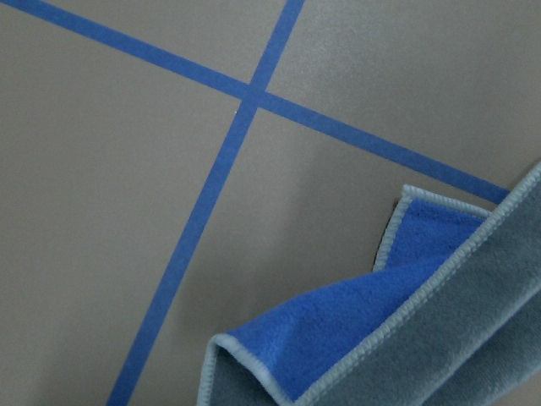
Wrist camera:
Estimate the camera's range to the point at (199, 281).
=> 0.209 m.
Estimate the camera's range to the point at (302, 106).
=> 0.224 m.
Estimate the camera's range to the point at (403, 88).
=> 0.227 m.
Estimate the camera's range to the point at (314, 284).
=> 0.211 m.
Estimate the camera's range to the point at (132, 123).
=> 0.219 m.
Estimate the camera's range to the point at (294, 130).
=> 0.222 m.
